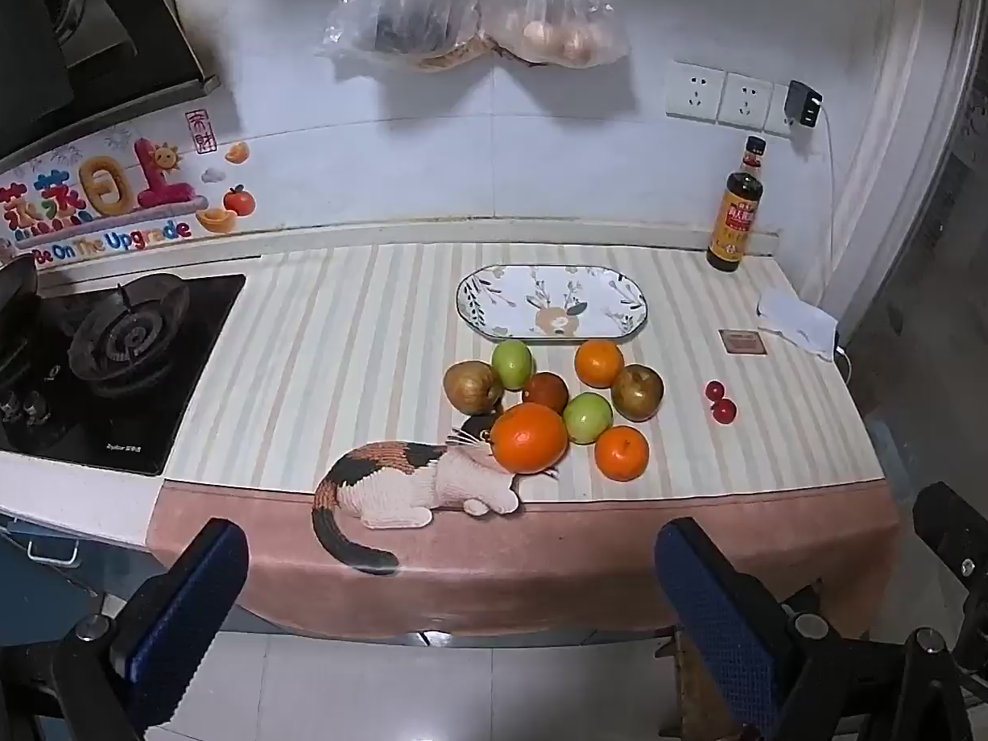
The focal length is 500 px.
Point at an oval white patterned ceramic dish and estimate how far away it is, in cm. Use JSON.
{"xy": [534, 304], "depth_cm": 71.5}
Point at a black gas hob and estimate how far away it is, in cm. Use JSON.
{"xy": [100, 383], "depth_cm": 64.4}
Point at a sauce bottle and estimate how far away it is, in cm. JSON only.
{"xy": [744, 191], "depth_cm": 64.3}
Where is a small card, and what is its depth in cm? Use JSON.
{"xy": [744, 343], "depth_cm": 65.3}
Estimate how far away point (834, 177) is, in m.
0.60
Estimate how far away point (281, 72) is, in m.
0.60
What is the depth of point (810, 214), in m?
0.71
